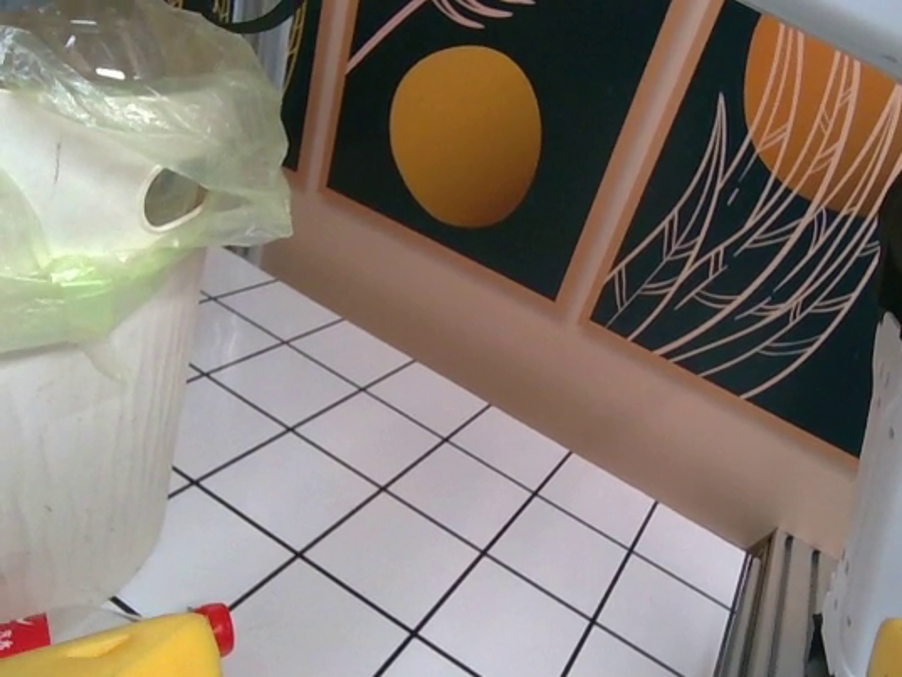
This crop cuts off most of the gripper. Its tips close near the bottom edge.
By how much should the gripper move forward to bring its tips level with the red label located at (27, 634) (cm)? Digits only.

15.5

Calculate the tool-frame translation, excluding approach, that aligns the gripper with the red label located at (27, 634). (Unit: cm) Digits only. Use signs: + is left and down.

(+23.6, +15.7)

